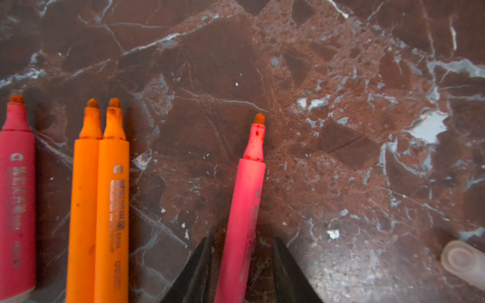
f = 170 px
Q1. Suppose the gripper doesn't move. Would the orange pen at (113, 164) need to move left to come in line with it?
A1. no

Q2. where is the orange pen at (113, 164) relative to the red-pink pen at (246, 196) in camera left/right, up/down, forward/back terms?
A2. left: 7.7 cm, up: 1.5 cm, forward: 1.0 cm

